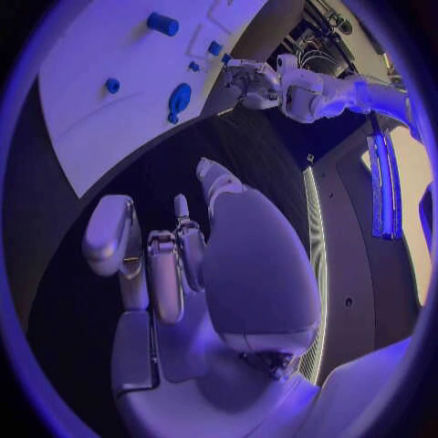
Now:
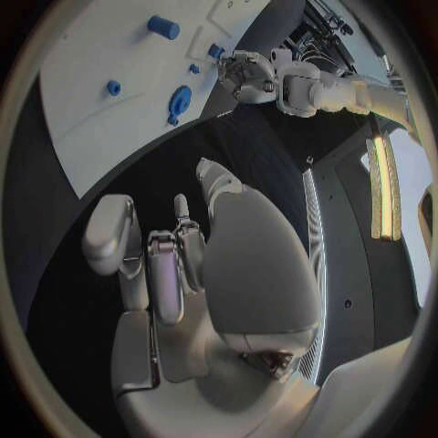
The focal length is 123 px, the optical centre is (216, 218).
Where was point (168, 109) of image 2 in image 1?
[168, 107]
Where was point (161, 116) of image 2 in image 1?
[161, 114]
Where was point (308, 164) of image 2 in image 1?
[309, 162]
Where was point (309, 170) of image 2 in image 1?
[310, 168]
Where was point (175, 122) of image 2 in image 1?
[175, 120]
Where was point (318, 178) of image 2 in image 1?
[319, 176]
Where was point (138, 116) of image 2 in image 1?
[137, 114]
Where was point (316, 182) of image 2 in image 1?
[316, 180]
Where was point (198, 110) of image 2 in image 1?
[198, 108]
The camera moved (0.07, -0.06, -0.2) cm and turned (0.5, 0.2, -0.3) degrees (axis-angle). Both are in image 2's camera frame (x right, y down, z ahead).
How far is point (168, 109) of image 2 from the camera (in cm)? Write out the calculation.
In image 1: (168, 107)
Lens distortion: too large to triangulate
Depth ~ 21.7 cm
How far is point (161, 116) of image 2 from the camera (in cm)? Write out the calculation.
In image 1: (161, 114)
Lens distortion: too large to triangulate
Depth ~ 21.5 cm
